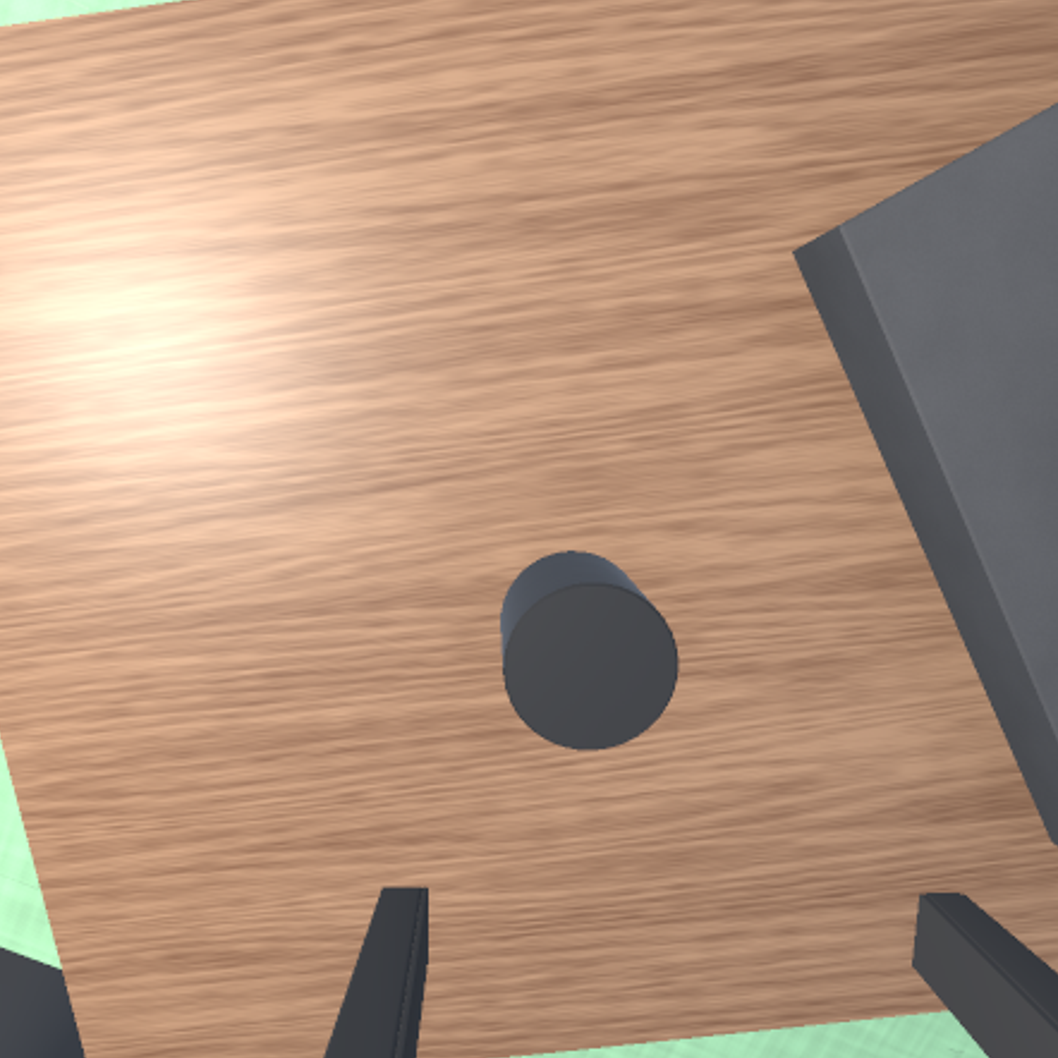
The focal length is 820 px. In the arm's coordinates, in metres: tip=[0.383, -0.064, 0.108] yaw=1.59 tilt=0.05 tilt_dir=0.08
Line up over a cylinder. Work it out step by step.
Cylinder: at (585, 652)
Where the gripper would land: (582, 677)
Offset right in the image: about 0.000 m
Offset up in the image: about 0.007 m
Image right, in the arm's axes = (cos(yaw), sin(yaw)) = (cos(1.59), sin(1.59)) = (-0.019, 1.000)
Image up, in the arm's axes = (-sin(yaw), cos(yaw)) = (-1.000, -0.019)
Move = offset right * image right + offset up * image up = 0.000 * (-0.019, 1.000) + 0.007 * (-1.000, -0.019) = (-0.007, 0.000) m
Target = tip + move = (0.383, -0.064) + (-0.007, 0.000) = (0.376, -0.064) m
Distance to move = sqrt((-0.007)^2 + 0.000^2) = 0.007 m
Lined up before the move (within 0.02 m)? 0.007 < 0.02, so yes
